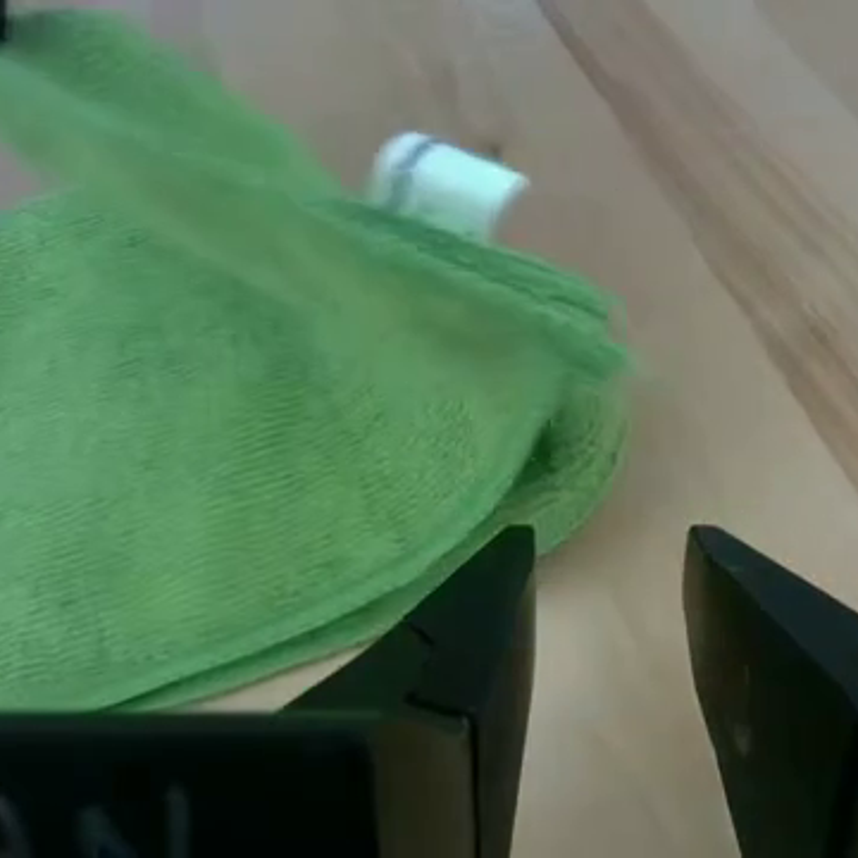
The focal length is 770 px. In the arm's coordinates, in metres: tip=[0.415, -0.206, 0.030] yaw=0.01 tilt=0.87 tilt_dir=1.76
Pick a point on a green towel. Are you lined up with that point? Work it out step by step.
Green towel: pixel (175, 413)
Going straight down, the gripper lands at: (637, 637)
Offset right in the image ≈ -0.107 m
Offset up in the image ≈ 0.058 m
Image right, in the arm's axes = (cos(yaw), sin(yaw)) = (cos(0.01), sin(0.01)) = (1.000, 0.010)
Image up, in the arm's axes = (-sin(yaw), cos(yaw)) = (-0.010, 1.000)
Move = offset right × image right + offset up × image up = -0.107 × (1.000, 0.010) + 0.058 × (-0.010, 1.000) = (-0.108, 0.057) m
Target = tip + move = (0.415, -0.206) + (-0.108, 0.057) = (0.307, -0.149) m
Length of the move = √((-0.108)² + 0.057²) = 0.122 m
Lined up (within 0.02 m)? 0.122 ≥ 0.02, so no
